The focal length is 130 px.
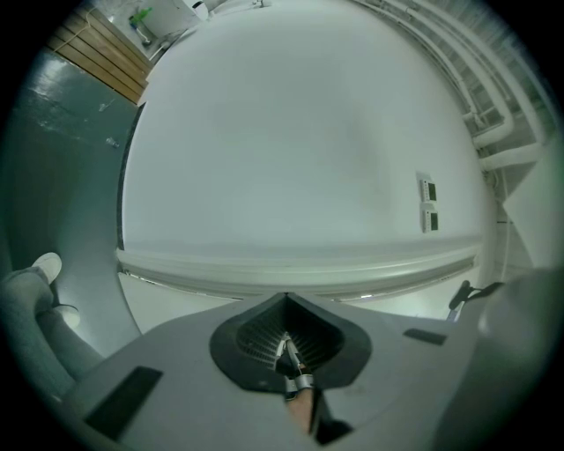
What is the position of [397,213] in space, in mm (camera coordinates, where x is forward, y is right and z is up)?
(351, 373, 44)

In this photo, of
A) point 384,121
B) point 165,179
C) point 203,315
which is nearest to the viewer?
point 203,315

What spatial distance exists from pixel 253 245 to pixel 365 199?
14.28 inches

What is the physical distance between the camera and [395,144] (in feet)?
1.104

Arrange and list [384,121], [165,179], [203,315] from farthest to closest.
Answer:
[165,179]
[384,121]
[203,315]

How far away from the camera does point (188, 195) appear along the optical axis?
39.4 centimetres

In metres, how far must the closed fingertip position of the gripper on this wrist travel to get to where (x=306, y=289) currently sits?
0.290

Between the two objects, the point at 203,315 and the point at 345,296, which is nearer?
the point at 203,315

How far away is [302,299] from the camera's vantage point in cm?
9.0

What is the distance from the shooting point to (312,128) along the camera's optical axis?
1.163ft

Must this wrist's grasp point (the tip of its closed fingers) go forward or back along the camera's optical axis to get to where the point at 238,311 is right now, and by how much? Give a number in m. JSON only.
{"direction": "back", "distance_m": 0.037}

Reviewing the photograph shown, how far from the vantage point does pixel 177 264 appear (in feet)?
1.290

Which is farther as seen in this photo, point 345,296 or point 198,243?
point 198,243

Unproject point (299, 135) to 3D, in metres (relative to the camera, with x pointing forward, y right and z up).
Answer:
(0.359, 0.050, 0.283)

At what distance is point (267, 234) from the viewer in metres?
0.382

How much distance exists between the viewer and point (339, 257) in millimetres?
364

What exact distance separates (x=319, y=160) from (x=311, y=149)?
0.043m

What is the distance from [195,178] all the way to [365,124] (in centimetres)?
60.6

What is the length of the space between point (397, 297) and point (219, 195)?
672mm

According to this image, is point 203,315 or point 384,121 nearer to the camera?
point 203,315

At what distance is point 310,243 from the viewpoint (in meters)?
0.374

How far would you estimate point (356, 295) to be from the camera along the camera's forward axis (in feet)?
1.111

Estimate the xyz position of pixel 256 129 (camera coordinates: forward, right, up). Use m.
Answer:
(0.366, -0.086, 0.312)

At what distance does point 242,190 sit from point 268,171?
9.5cm

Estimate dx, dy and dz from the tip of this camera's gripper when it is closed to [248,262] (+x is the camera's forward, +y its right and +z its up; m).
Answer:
(0.271, -0.108, -0.054)

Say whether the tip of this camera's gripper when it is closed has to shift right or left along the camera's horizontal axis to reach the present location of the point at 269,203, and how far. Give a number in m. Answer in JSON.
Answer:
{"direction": "left", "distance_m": 0.047}

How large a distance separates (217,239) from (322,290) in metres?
0.358
